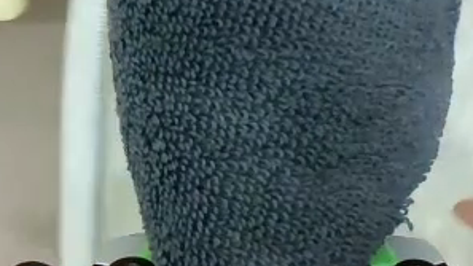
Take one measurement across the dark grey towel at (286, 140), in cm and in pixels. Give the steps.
Physical span ≈ 6.1 cm
Edge pixels: (123, 140), (438, 140)
Apparent span = 438 - 123 = 315 px
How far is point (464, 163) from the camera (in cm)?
32.8
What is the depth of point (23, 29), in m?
0.286
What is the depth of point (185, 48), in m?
0.096
